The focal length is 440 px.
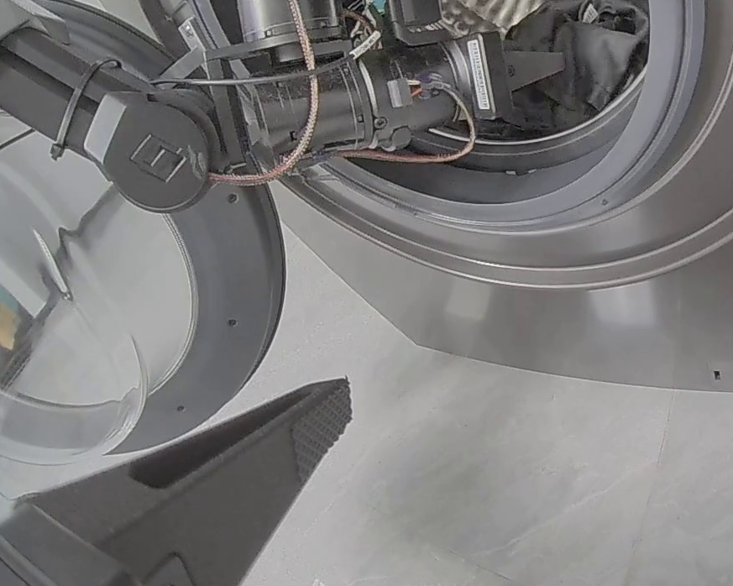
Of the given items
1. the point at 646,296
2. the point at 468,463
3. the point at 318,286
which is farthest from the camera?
the point at 318,286

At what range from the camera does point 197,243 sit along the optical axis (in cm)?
38.9

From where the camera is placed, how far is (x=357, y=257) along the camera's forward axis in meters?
0.490

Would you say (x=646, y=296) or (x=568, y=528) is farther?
(x=568, y=528)

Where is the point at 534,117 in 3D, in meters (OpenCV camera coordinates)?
(0.132, -0.142, 0.320)

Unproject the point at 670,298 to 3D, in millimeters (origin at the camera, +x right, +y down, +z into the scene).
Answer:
(212, 15, 268)

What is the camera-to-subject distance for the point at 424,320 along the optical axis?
561 millimetres

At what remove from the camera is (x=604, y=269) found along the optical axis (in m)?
0.285

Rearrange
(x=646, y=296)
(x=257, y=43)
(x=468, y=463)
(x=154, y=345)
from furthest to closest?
(x=468, y=463) > (x=154, y=345) > (x=646, y=296) > (x=257, y=43)

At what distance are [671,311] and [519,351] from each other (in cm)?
22.6

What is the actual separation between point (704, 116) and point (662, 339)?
24.1cm

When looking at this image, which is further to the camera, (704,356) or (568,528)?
(568,528)

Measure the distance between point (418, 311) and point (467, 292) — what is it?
124 mm

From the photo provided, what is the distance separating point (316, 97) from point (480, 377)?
1.479 ft

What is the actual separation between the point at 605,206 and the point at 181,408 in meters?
0.448

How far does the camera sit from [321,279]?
91.4 cm

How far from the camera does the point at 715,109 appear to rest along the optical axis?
0.451 ft

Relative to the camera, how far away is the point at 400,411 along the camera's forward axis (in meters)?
0.627

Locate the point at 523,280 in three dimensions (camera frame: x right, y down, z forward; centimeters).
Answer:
(12.7, -0.7, 35.0)

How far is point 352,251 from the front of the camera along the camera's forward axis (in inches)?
18.91

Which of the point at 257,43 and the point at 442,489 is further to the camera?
the point at 442,489

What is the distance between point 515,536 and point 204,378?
13.67 inches

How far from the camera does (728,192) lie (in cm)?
17.0
